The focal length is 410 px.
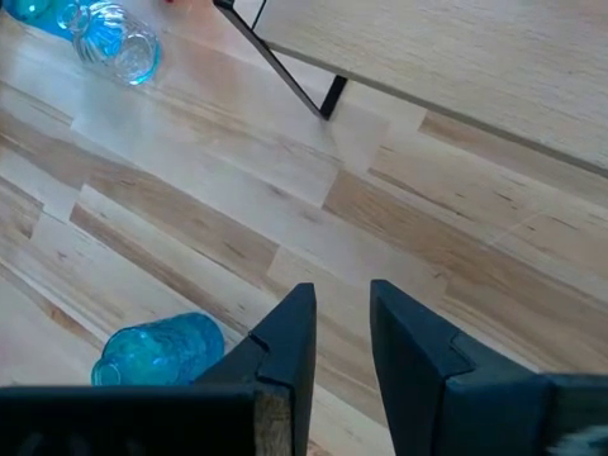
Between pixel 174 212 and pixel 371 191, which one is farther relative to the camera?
pixel 174 212

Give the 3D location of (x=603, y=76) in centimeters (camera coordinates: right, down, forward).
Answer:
(12.0, -6.1, 16.3)

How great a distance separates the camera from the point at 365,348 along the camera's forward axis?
33.3 cm

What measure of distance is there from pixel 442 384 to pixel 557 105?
15.4cm

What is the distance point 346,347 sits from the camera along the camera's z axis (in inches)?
13.32

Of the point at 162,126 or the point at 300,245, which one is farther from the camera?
the point at 162,126

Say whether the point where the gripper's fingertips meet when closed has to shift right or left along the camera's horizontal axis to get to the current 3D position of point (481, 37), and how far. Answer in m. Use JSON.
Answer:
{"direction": "right", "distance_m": 0.067}

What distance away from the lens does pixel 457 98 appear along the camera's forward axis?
0.181 meters

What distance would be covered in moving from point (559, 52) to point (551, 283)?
183 millimetres

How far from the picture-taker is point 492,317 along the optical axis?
0.305 meters

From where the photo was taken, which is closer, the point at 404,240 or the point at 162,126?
the point at 404,240

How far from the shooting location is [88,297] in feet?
1.398

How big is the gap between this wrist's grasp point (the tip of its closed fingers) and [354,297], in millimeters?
234

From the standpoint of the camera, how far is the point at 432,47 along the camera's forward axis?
0.606 feet

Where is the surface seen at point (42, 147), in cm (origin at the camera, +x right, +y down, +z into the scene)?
(-29.4, -9.0, 45.8)

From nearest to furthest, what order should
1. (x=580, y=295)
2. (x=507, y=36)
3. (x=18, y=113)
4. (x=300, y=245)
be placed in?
(x=507, y=36), (x=580, y=295), (x=300, y=245), (x=18, y=113)

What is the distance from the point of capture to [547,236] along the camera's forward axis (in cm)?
29.6

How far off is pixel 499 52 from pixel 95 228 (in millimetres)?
401

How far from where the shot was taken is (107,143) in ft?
1.406

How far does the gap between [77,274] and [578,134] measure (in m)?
0.449

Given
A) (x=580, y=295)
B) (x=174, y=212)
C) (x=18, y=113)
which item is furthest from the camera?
(x=18, y=113)

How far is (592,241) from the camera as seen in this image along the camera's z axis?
28.7 cm

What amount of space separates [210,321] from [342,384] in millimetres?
131

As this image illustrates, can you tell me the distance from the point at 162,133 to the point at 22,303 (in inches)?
10.02

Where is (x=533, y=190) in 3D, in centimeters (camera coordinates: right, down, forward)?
(16.9, -2.7, 30.0)

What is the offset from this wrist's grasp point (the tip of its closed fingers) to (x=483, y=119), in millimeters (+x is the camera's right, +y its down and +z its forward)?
(67, -65, 68)

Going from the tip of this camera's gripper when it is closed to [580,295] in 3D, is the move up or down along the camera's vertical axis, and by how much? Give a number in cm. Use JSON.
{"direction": "down", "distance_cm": 2.9}
